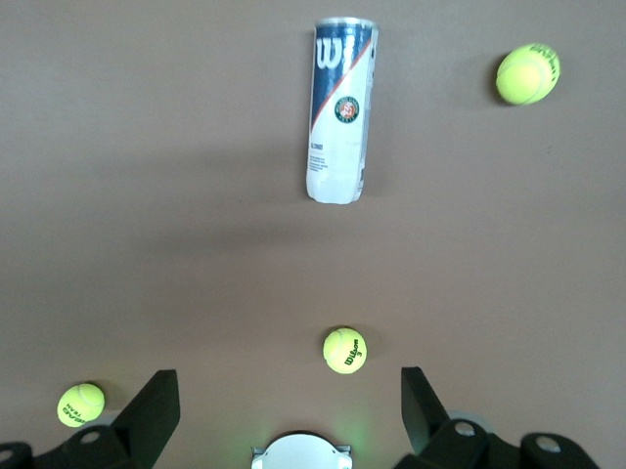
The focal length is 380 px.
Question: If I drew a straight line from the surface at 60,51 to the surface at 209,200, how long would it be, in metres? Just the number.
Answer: 0.267

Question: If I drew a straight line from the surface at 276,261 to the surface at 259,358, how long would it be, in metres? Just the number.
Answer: 0.185

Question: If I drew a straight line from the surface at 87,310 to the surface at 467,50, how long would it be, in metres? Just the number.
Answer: 0.689

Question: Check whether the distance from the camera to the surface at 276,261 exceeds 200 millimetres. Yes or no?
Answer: yes

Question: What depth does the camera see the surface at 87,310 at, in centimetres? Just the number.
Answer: 62.1

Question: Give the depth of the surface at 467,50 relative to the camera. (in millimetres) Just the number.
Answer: 478

